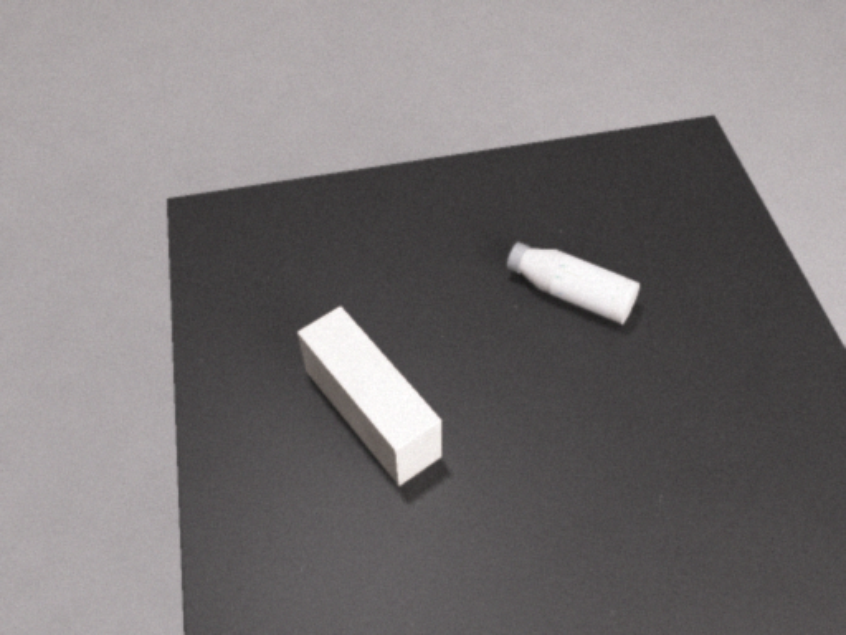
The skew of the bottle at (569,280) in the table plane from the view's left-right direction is 30 degrees.
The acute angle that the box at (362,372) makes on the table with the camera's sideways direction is 53 degrees.
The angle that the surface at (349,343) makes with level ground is 0 degrees.
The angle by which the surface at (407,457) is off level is 90 degrees.
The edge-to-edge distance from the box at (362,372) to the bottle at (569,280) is 184 mm.
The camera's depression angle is 54 degrees.
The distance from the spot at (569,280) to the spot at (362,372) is 240 mm.
